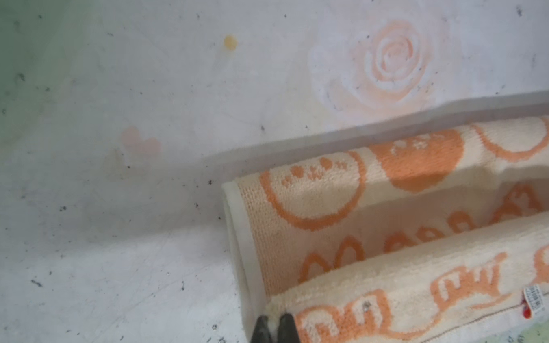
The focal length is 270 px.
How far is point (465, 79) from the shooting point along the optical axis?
0.16 meters

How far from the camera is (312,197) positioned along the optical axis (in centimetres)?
12.2

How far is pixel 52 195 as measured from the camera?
0.383 feet

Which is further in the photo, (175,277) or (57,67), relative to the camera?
(175,277)

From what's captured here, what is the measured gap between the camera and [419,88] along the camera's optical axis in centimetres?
15.2

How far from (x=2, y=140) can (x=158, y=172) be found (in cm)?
5.9

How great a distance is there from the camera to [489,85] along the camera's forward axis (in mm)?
163

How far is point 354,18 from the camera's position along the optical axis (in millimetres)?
139

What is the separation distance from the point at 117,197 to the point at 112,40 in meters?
0.06

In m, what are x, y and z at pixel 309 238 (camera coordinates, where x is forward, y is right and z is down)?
(0.123, 0.015, 0.028)

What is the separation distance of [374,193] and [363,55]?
6.7cm

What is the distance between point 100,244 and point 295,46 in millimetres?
125

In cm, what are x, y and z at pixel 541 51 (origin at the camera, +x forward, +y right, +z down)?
(17.0, 16.4, -6.9)

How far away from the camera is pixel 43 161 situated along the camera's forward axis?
115mm

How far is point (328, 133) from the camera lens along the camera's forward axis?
143mm

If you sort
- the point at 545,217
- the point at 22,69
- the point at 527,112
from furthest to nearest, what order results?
the point at 527,112 → the point at 545,217 → the point at 22,69

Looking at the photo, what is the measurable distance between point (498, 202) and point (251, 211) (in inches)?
5.39

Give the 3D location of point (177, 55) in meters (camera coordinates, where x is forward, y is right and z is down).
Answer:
(0.121, -0.043, -0.048)

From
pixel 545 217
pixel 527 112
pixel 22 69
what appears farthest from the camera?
pixel 527 112

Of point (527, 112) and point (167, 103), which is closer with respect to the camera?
point (167, 103)

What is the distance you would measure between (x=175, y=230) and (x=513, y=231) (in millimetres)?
155

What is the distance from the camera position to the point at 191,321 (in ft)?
0.45

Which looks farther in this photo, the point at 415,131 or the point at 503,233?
the point at 415,131
